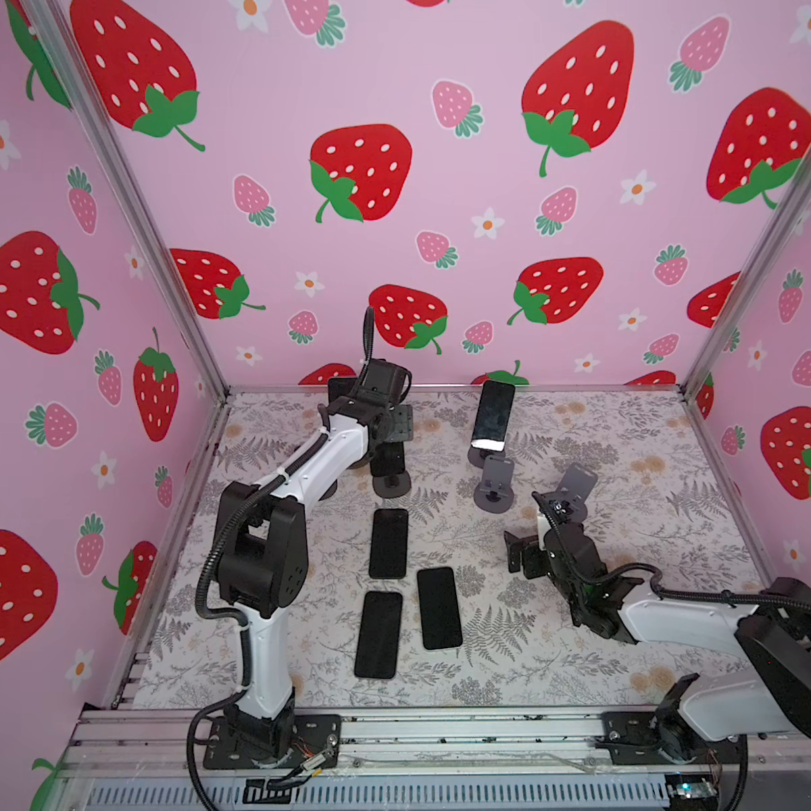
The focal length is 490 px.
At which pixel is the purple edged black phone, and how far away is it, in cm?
(380, 632), 86.3 cm
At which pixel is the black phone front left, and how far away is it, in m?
(390, 532), 0.982 m
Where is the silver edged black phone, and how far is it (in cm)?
(440, 625), 87.5 cm
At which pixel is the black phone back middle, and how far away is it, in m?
(340, 387), 1.006 m
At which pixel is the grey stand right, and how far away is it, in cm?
(578, 482), 95.1 cm
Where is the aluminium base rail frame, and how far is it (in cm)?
(129, 759), 74.1 cm
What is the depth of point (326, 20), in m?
0.72
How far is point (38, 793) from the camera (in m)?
0.70
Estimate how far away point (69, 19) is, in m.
0.71
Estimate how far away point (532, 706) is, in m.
0.79
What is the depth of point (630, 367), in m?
1.23
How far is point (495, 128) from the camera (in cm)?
82.9
